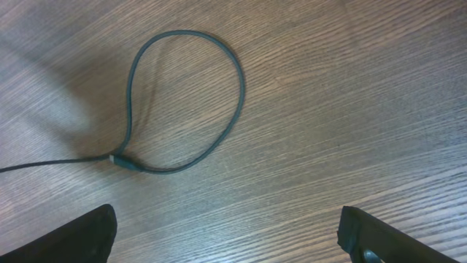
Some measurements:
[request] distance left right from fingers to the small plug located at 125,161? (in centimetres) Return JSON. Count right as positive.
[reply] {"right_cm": -11.5}
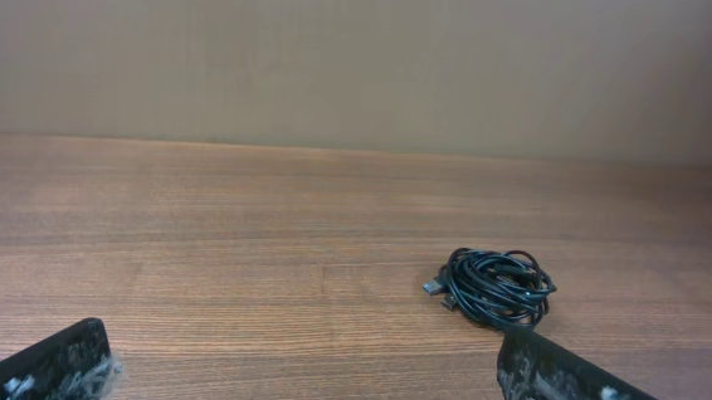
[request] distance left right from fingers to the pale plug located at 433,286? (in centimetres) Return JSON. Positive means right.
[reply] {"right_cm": 11.3}
